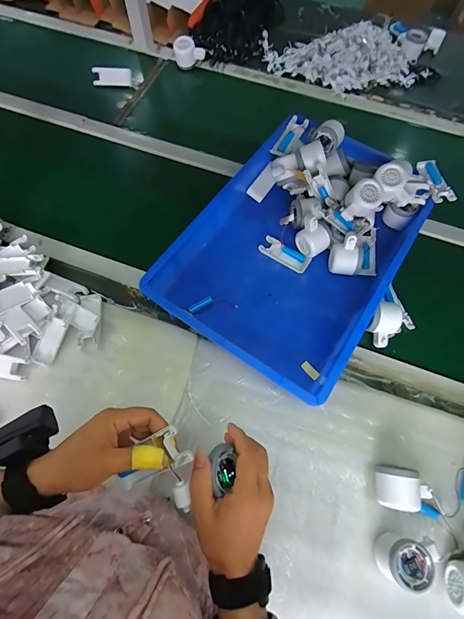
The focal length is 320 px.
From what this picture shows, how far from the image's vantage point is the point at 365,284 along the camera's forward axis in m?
0.634

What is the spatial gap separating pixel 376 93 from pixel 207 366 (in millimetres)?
867

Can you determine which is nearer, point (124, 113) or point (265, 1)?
point (124, 113)

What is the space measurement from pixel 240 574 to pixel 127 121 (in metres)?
0.936

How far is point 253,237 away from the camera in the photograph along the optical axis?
673 mm

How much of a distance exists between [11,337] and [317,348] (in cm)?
53.7

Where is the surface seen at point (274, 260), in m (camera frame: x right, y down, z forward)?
(0.086, -0.099, 0.656)

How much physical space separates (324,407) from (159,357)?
0.974 ft

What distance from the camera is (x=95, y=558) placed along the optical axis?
0.256m

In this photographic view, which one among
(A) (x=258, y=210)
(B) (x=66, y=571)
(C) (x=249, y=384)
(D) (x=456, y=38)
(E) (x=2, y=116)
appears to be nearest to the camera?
(B) (x=66, y=571)

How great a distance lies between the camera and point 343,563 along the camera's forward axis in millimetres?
466

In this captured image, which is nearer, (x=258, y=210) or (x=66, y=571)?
(x=66, y=571)

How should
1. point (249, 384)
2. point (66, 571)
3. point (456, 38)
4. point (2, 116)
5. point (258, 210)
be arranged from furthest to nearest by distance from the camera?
point (456, 38) > point (2, 116) > point (258, 210) > point (249, 384) > point (66, 571)

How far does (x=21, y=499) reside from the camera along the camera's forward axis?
0.946 ft

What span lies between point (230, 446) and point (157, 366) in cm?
25.2

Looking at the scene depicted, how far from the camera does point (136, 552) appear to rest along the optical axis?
0.278 metres

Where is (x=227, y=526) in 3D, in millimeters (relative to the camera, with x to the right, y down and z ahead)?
(-5, 205, 305)

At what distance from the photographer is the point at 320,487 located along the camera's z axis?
501mm

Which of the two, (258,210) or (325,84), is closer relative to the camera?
(258,210)

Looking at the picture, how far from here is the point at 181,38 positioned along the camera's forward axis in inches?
33.91

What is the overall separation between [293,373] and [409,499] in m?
0.240

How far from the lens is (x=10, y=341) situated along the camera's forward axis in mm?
555

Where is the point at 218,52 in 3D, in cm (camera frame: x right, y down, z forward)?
(-3.8, -72.5, 90.9)
